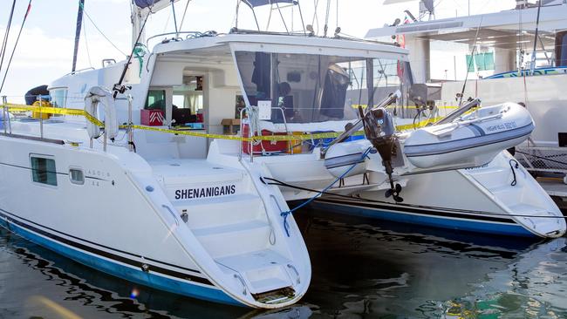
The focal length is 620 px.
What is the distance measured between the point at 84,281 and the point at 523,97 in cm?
896

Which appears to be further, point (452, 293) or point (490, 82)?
point (490, 82)

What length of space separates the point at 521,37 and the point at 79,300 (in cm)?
1238

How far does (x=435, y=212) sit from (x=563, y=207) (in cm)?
243

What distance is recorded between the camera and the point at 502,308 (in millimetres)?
5379

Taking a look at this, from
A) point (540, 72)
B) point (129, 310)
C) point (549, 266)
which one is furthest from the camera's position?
point (540, 72)

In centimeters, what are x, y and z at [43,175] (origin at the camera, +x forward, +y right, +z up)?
(677, -261, -18)

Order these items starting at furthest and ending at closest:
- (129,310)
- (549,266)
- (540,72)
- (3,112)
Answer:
(540,72), (3,112), (549,266), (129,310)

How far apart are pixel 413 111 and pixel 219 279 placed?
4.43 meters

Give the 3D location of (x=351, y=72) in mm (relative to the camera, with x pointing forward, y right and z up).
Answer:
(7727, 837, 1075)

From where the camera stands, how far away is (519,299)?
18.4 feet

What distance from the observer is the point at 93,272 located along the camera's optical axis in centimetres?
635

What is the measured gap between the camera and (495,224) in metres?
7.86

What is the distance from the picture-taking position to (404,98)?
8.30 m

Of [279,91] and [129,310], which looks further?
[279,91]

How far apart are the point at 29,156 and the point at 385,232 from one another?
456cm

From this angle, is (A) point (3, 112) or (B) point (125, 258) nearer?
(B) point (125, 258)

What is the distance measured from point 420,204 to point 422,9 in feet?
31.3

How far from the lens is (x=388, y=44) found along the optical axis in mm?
8289

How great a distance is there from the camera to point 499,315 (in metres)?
5.23

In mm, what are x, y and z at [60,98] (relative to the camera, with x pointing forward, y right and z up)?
(10055, -3591, 977)

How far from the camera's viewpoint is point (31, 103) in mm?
12930

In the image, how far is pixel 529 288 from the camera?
19.4ft
